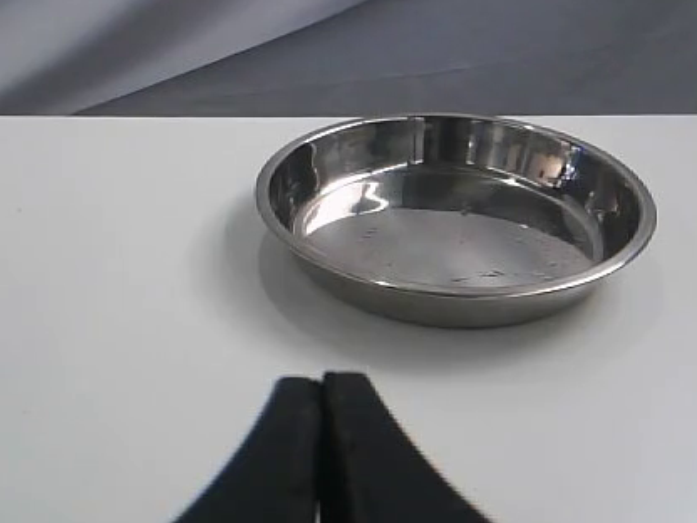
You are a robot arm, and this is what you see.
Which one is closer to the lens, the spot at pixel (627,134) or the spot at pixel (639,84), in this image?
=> spot at pixel (627,134)
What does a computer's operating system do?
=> It manages the computer's hardware and lets other programs run on it.
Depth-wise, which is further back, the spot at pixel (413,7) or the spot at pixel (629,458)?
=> spot at pixel (413,7)
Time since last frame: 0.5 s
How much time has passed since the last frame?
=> 0.5 seconds
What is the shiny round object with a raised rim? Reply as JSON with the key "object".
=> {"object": "metal pan"}
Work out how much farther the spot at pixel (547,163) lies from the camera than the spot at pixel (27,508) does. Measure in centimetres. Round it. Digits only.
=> 22
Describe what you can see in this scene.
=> A shiny, round metal pan sits on a plain white surface, with grey fabric or a similar soft-looking material behind it. The dark, blurry tips of a gripper reach in from the bottom of the view.
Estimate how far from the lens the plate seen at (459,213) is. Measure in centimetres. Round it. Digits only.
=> 56
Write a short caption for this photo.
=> A gripper faces a shallow steel dish on a white tabletop.
